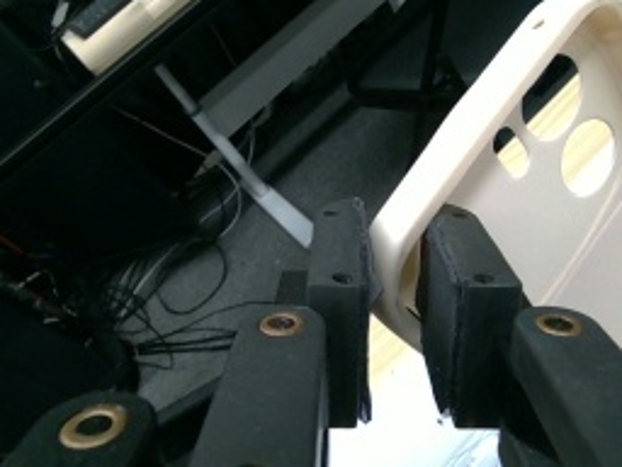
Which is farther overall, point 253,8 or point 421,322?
point 253,8

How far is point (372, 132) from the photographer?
1.708 meters

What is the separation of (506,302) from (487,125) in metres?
0.049

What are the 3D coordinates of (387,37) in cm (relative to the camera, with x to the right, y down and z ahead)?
(17.2, -43.3, 116.9)

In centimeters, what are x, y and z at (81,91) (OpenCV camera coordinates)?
(-36.6, -22.8, 88.8)

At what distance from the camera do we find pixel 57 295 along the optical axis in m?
1.758

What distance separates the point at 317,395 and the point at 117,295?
1924mm

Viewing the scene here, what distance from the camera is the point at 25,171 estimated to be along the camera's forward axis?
2.897 ft

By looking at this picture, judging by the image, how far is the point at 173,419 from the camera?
7.0cm

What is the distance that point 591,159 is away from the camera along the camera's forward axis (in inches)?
16.54

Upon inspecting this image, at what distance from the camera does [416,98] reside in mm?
983

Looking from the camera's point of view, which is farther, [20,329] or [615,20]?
[20,329]

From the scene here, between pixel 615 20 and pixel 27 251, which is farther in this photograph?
pixel 27 251

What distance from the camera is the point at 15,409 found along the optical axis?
1.352m

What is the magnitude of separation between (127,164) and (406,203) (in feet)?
5.130

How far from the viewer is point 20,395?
1.359 meters

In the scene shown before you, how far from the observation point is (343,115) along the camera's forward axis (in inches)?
73.21

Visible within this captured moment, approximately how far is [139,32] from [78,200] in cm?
66.7

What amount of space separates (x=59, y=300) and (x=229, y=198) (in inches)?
24.80

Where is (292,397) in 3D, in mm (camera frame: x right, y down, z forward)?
(-2, 19, 61)

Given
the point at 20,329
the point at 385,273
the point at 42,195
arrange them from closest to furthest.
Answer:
1. the point at 385,273
2. the point at 20,329
3. the point at 42,195

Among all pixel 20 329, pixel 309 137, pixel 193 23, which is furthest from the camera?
pixel 309 137

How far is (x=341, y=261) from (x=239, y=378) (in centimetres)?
3.2
